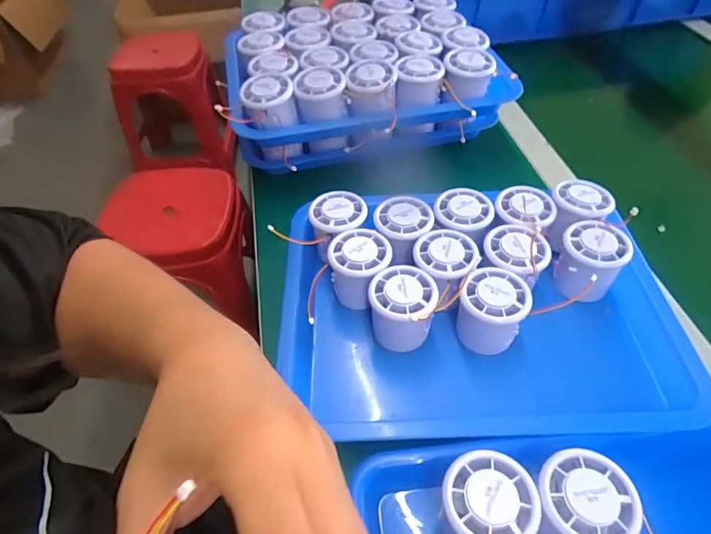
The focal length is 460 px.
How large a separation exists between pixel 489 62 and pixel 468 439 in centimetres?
39.6

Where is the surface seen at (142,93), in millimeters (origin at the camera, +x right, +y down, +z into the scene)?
(-703, -575, 1542)

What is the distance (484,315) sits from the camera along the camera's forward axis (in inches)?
14.51

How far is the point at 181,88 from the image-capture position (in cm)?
150.5

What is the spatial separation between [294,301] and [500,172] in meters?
0.36

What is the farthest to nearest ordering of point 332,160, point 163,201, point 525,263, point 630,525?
point 163,201, point 332,160, point 525,263, point 630,525

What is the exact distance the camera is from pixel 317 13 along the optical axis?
608 millimetres

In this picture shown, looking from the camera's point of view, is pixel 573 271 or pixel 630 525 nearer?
pixel 630 525

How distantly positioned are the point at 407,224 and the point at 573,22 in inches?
24.89

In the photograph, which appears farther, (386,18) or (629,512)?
(386,18)

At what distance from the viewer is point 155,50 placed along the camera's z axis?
1.60 meters

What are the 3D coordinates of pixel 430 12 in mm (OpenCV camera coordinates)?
(97, -329, 601)

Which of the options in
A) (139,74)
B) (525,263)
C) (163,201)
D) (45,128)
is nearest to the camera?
(525,263)

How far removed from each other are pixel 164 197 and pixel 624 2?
3.162 ft

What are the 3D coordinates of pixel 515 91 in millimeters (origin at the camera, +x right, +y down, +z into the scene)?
(179, -197, 519)

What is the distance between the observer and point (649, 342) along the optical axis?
15.25 inches

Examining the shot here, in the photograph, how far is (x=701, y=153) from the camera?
1.17 meters

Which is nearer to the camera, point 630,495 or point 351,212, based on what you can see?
point 630,495

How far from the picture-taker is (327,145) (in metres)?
0.56

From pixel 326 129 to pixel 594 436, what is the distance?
377mm

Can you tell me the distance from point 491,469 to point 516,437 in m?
0.05

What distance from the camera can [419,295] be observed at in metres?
0.38

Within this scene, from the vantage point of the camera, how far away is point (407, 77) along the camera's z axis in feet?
1.65
